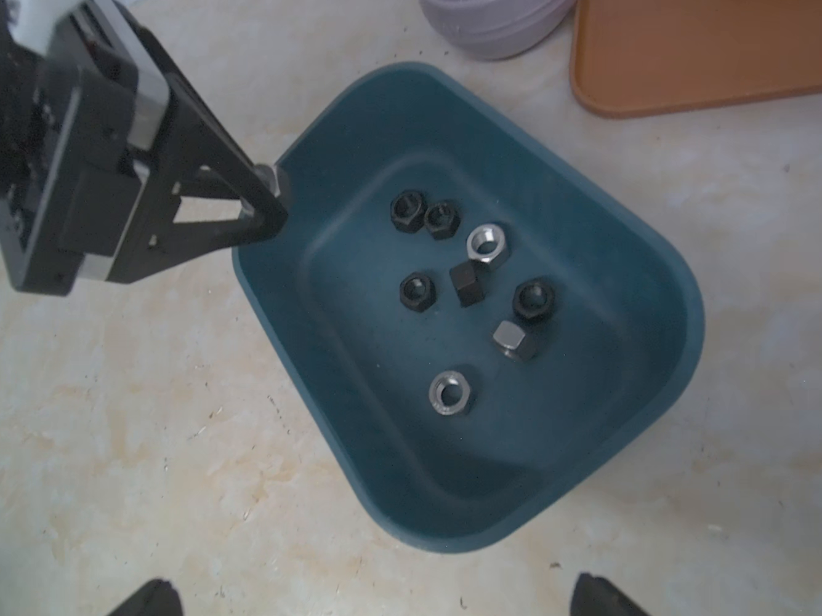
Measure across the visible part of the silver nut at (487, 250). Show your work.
True size: about 2.7 cm
Edge pixels: (481, 225), (492, 269)
Size in pixels = sqrt((492 - 481)^2 + (269 - 225)^2) = 45 px
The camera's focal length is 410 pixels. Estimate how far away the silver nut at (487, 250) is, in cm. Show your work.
Distance = focal length * true size / size in pixels = 410 * 2.7 / 45 = 24.6 cm
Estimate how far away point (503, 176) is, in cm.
23.8
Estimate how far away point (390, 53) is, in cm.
34.4
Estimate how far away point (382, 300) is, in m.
0.283
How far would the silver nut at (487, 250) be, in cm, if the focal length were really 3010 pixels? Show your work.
Distance = focal length * true size / size in pixels = 3010 * 2.7 / 45 = 180.6 cm
